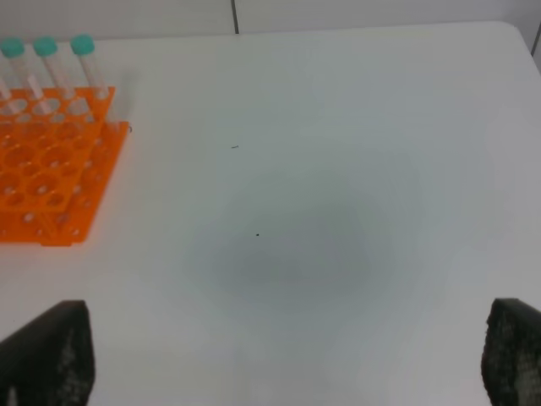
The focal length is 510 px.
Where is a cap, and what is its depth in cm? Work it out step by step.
Location: (81, 42)
Edge pixels: (72, 47), (93, 42)
Size in pixels = √((93 - 72)² + (47 - 42)²) = 22 px
True size ≈ 1.7 cm
Depth = focal length × true size / size in pixels = 510 × 1.7 / 22 = 39.4 cm
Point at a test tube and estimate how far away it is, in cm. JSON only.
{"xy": [46, 48], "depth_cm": 41.1}
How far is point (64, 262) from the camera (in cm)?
37.6
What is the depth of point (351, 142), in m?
0.46
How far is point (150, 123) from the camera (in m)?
0.48
